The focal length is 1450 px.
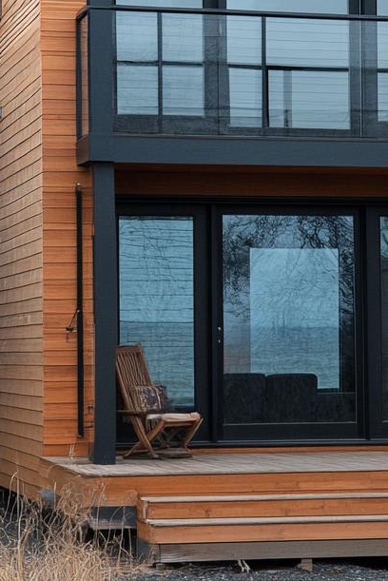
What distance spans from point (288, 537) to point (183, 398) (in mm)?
2925

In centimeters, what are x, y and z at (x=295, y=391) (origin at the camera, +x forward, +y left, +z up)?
(1263, -88, -88)

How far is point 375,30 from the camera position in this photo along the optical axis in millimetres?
11843

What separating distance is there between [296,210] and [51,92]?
7.89 ft

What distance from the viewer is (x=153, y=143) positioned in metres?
11.3

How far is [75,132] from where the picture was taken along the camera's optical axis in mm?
11799

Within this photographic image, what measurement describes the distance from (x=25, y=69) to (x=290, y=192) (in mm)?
2529

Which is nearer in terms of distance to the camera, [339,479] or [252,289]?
[339,479]

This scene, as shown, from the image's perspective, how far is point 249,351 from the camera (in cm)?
1254

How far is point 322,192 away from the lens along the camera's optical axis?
41.3ft

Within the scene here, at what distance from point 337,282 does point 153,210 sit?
1.74 meters

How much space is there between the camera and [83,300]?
11681 mm

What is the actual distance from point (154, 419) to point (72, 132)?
242cm

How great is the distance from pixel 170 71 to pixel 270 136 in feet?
3.14

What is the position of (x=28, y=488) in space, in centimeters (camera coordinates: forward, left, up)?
(1245, 140, -167)

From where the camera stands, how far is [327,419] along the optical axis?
12634 mm

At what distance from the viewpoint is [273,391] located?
1259cm

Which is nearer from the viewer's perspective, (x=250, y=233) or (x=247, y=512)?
(x=247, y=512)

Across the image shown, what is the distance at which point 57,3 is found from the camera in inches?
466

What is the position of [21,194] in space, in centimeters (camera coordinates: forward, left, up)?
(1269, 150, 84)
